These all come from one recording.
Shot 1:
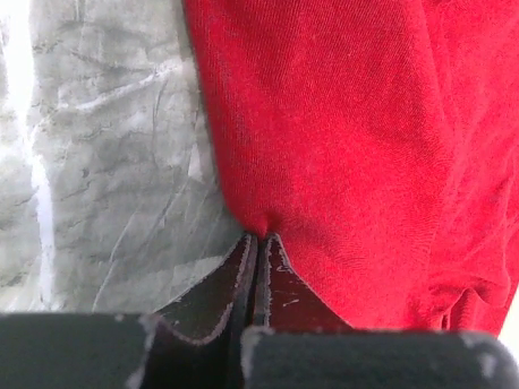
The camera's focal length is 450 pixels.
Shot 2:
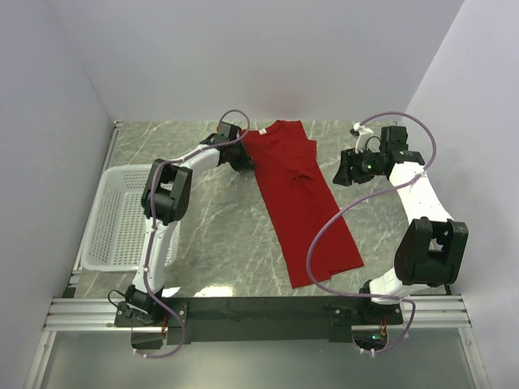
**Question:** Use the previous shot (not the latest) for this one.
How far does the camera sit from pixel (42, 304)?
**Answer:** approx. 11.8 centimeters

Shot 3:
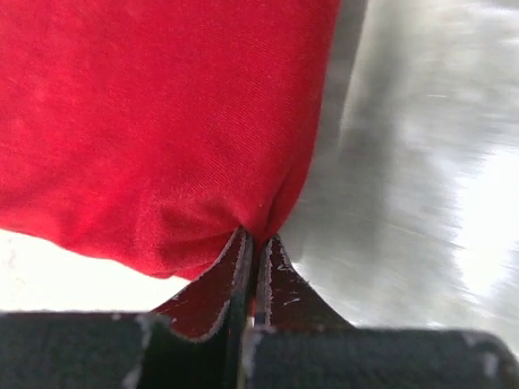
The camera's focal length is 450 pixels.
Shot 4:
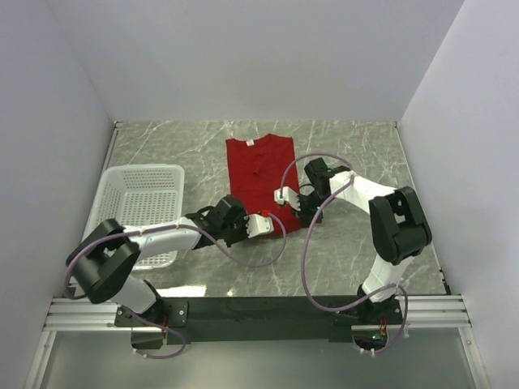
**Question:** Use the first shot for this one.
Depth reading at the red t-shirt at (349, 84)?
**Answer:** approx. 13.6 centimeters

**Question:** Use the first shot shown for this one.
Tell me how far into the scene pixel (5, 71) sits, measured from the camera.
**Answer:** approx. 9.1 centimeters

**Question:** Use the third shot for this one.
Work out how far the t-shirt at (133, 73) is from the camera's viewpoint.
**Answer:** approx. 16.7 centimeters

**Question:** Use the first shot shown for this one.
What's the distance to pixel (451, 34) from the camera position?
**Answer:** approx. 16.2 centimeters

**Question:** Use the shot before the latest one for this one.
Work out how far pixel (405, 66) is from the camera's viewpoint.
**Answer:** approx. 14.3 centimeters

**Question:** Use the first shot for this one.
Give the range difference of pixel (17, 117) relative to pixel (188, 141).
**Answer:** approx. -2.7 centimeters

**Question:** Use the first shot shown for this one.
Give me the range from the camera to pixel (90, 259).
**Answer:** approx. 12.1 centimeters

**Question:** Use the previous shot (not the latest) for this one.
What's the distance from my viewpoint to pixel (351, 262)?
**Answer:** approx. 16.4 centimeters

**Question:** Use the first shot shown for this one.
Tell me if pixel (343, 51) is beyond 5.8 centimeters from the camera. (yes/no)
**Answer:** yes

